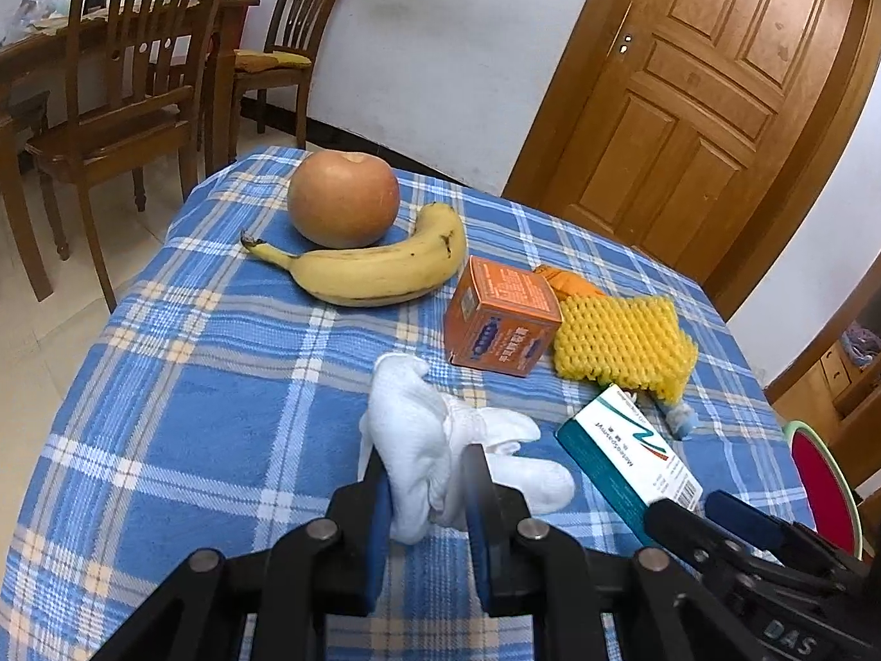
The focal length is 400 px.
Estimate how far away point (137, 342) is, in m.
0.158
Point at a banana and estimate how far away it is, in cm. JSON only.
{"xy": [399, 272], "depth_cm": 20.5}
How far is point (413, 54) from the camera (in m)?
1.205
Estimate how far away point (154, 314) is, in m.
0.171
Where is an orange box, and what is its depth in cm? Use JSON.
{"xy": [503, 315], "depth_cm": 18.8}
